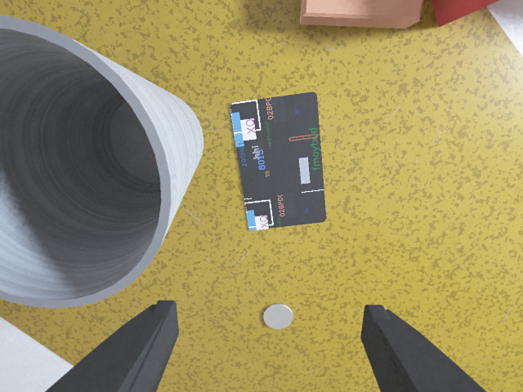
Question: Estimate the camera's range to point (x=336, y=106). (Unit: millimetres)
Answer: 187mm

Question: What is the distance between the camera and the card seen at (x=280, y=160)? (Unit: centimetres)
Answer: 19.7cm

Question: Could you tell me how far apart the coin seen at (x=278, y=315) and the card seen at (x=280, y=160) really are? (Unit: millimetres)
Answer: 119mm

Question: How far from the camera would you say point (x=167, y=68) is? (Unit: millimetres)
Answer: 183mm

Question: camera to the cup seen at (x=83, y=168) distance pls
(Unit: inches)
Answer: 6.6in

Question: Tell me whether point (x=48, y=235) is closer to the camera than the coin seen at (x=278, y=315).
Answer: Yes

